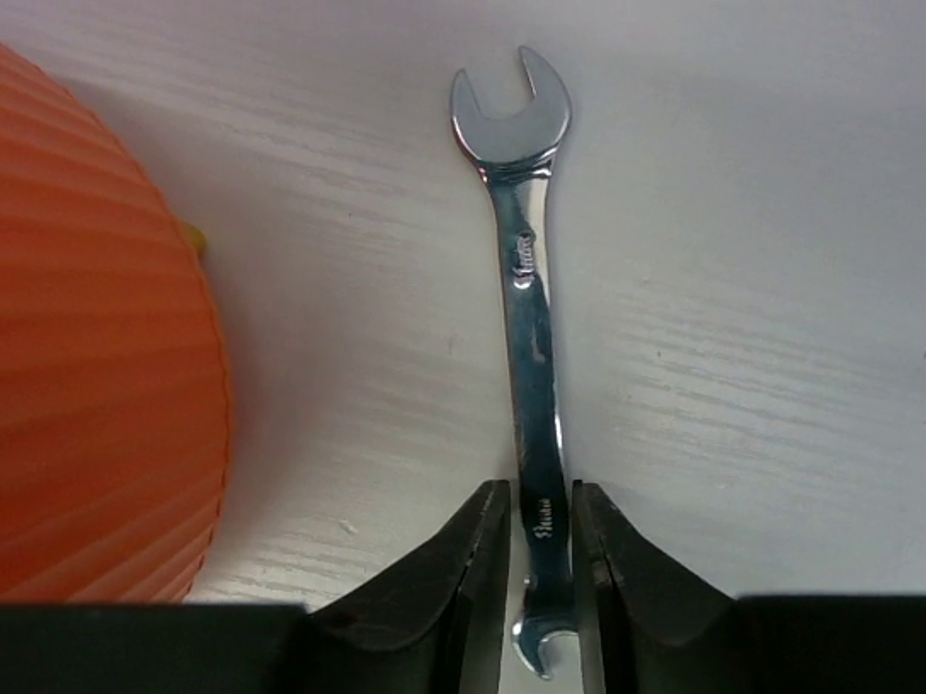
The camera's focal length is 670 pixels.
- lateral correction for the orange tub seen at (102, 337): 2.5 inches left
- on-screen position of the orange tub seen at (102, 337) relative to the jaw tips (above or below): above
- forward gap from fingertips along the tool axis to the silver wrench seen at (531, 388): 0.5 inches
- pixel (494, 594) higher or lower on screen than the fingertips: lower
